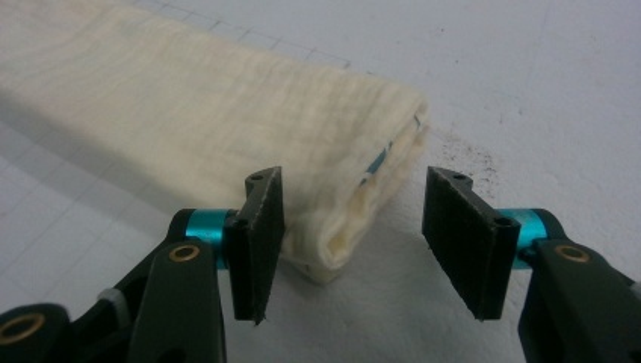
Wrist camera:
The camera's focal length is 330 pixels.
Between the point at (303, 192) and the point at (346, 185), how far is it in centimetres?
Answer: 1.3 cm
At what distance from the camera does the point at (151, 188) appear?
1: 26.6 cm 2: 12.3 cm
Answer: 2
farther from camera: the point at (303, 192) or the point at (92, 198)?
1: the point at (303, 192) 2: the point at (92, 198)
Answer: 2
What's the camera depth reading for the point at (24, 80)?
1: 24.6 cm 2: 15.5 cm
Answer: 2
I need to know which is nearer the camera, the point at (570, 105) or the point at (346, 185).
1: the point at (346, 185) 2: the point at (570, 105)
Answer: 1
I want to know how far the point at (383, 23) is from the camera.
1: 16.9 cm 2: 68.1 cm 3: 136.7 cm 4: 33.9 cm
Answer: 1
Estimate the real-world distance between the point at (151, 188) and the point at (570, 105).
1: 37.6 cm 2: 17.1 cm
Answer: 2
